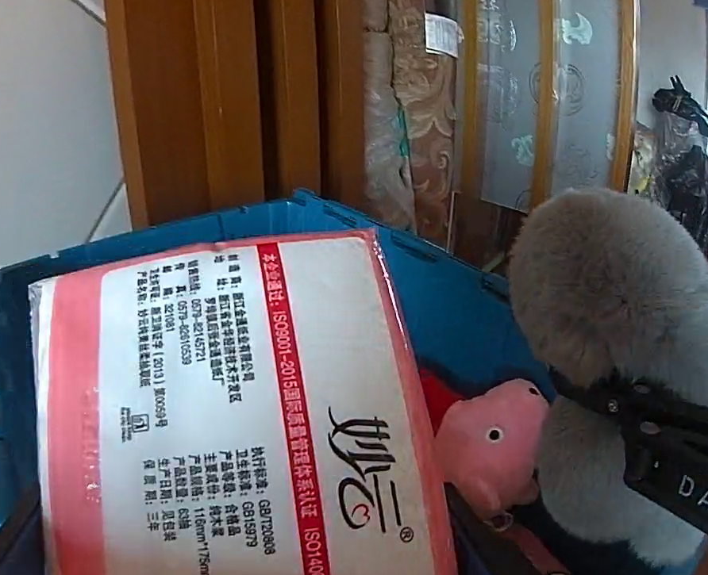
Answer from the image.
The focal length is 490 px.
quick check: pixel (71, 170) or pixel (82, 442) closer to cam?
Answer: pixel (82, 442)
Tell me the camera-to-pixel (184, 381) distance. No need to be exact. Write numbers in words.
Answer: nine centimetres
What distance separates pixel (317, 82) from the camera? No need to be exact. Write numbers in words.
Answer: eighty-two centimetres
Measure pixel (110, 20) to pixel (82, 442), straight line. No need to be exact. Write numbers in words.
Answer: sixty-nine centimetres
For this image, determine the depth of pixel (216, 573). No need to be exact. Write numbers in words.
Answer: eight centimetres
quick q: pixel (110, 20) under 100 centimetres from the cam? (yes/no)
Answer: yes
